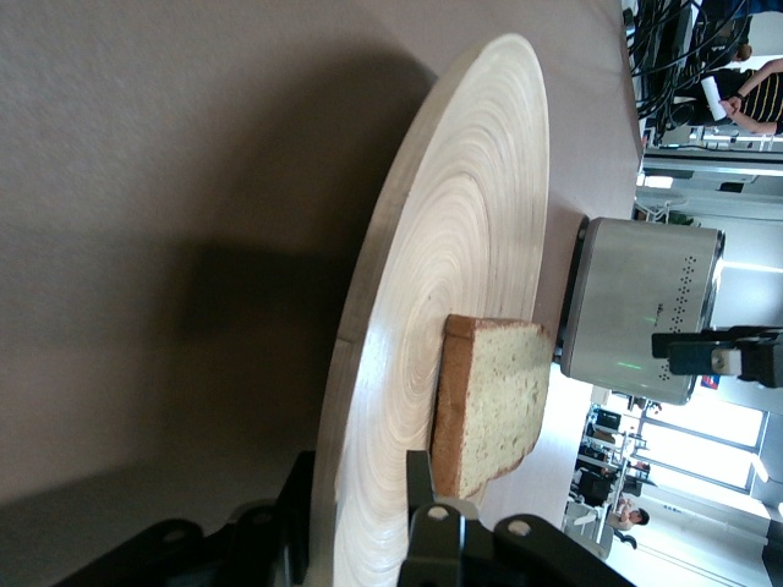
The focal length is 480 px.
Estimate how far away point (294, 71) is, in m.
0.171
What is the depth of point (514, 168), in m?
0.287
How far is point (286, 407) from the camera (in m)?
0.202
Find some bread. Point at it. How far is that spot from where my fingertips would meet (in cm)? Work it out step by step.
Where the fingertips would meet: at (365, 478), depth ≈ 16.4 cm
Bread: at (493, 379), depth ≈ 31.0 cm
Ahead = object depth − fingertip depth = 31.0 − 16.4 = 14.6 cm
Right of the fingertips ≈ 7.5 cm
Down from the fingertips ≈ -0.9 cm
Distance = √(ahead² + right² + down²) = √(14.6² + 7.5² + (-0.9)²) = 16.4 cm
